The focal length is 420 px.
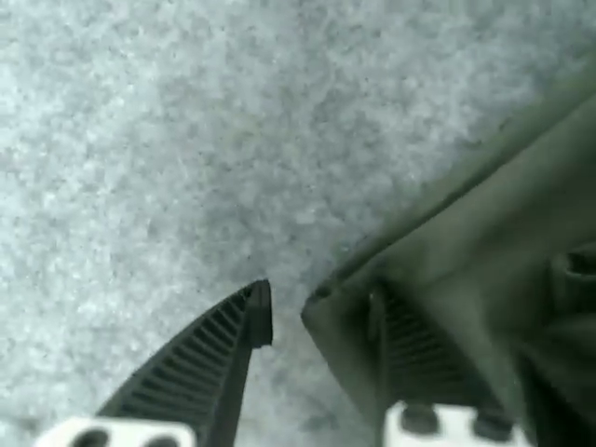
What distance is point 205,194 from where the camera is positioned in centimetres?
12.8

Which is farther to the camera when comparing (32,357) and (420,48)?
(32,357)

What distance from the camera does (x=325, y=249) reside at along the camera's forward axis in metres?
0.127

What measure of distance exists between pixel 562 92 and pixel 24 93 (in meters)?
0.156

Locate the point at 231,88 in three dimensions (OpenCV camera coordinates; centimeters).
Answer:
(-1.9, -4.0, 12.3)

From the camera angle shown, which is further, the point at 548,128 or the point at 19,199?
the point at 19,199

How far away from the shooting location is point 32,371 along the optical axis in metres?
0.139

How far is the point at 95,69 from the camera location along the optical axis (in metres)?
0.126

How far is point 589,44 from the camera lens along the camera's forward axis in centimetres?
11.5

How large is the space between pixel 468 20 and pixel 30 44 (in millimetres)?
128

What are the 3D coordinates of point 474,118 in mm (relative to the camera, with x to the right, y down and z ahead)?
(50, -30, 119)

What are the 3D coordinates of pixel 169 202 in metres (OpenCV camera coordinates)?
(-0.039, -0.007, 0.129)

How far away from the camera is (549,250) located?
0.370 feet

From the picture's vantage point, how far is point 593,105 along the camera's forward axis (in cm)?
10.6

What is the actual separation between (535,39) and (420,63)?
32 millimetres

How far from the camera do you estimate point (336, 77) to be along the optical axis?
0.121 metres

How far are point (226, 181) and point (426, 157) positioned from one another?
5.9 centimetres

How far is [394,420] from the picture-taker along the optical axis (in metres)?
0.074

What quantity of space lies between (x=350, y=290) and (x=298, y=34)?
0.245ft

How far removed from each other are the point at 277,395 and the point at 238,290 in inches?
1.53
